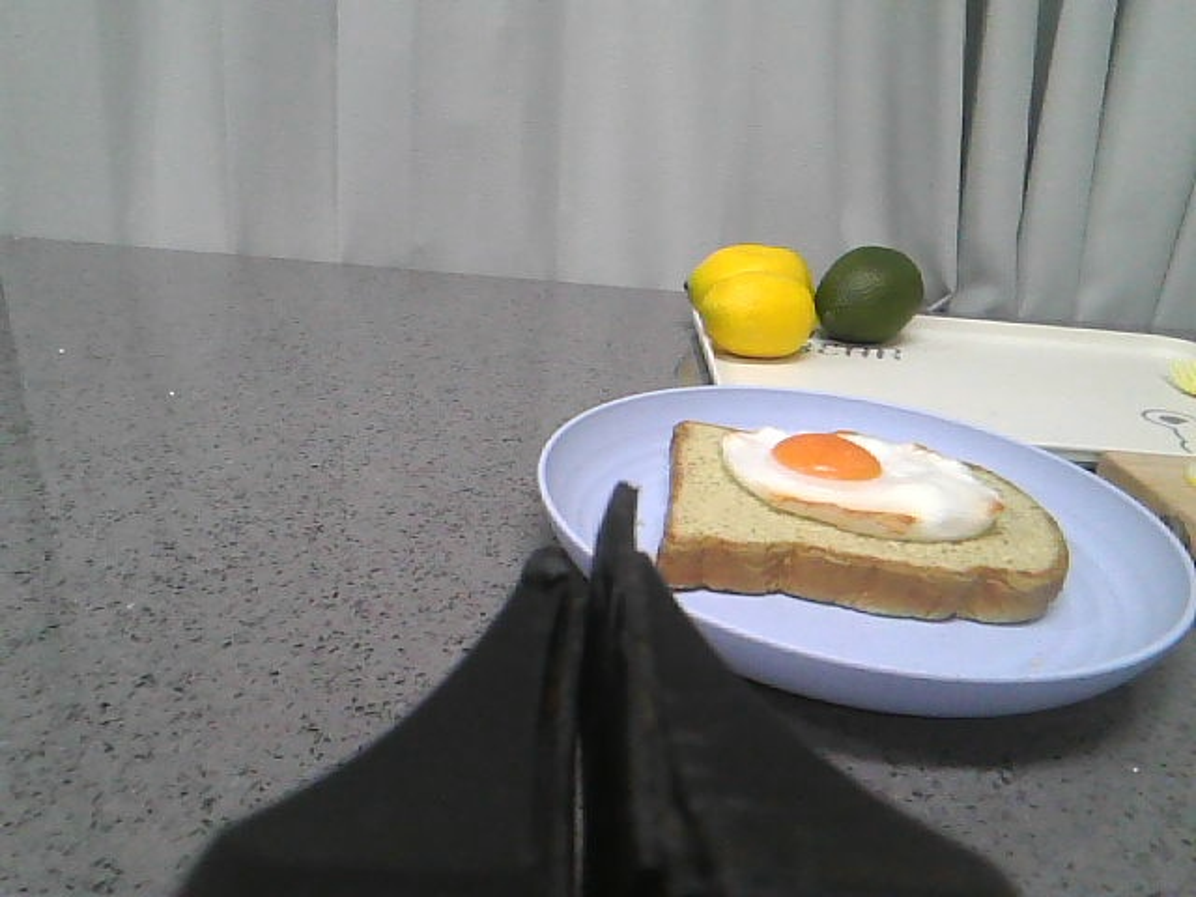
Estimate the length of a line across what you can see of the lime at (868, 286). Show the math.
Real span ≈ 6.7 cm
Opposite edges: (868, 247), (868, 342)
Apparent span = 342 - 247 = 95 px
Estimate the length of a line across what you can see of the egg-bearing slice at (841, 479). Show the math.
Real span ≈ 9.9 cm
Opposite edges: (723, 457), (1000, 510)
Apparent span = sqrt((1000 - 723)^2 + (510 - 457)^2) = 282 px
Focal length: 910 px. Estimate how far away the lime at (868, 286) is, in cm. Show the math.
Depth = focal length * real span / apparent span = 910 * 6.7 / 95 = 64.2 cm
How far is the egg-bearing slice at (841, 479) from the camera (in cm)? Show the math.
Depth = focal length * real span / apparent span = 910 * 9.9 / 282 = 31.9 cm
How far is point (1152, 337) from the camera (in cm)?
69.1
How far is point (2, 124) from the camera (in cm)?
74.6
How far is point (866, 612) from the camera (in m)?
0.306
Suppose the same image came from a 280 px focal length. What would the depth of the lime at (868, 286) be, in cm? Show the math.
Depth = focal length * real span / apparent span = 280 * 6.7 / 95 = 19.7 cm
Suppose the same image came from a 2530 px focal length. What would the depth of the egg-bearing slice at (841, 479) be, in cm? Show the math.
Depth = focal length * real span / apparent span = 2530 * 9.9 / 282 = 88.8 cm
